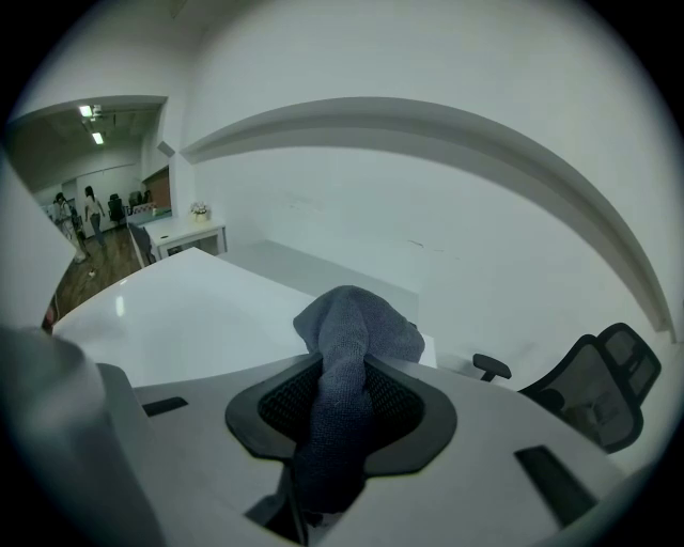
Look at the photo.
### What's the distance to the cloth located at 348,353 from the camera position? (Unit: inches) Digits only.
3.7

### Tell me how far into the scene the surface at 251,200 sits, measured from the camera. (Unit: inches) Digits only.
36.3

### Which has the larger distance to the camera, the surface at 440,349 or the surface at 487,335?
surface at 440,349

### Any idea how far the surface at 403,249 is from the cloth located at 348,353? (Unit: inches) Digits only.
25.4

### Depth-wise, the surface at 373,128 or the surface at 250,192: which comes first?
surface at 373,128

